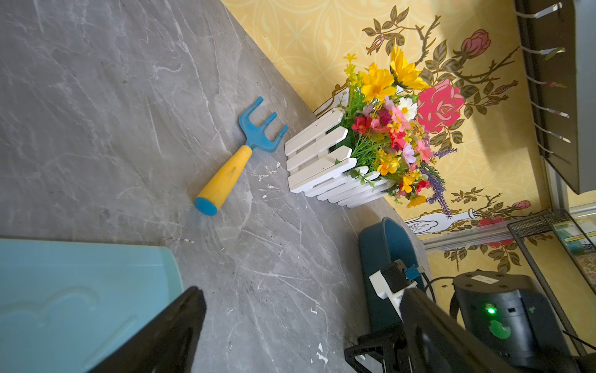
estimated depth of the surface at 432,339: 74 millimeters
distance from camera to the pale blue scoop at 80,283: 140 millimeters
the surface at 188,73 z-depth: 270 millimeters
the pale blue scoop at 80,283 to the surface at 149,100 straight line: 167 millimeters
camera range to the surface at 124,61: 216 millimeters
3D distance between the surface at 432,339 and the surface at 124,61: 319 millimeters
closer to camera (the surface at 182,67 vs the surface at 149,100): The surface at 149,100
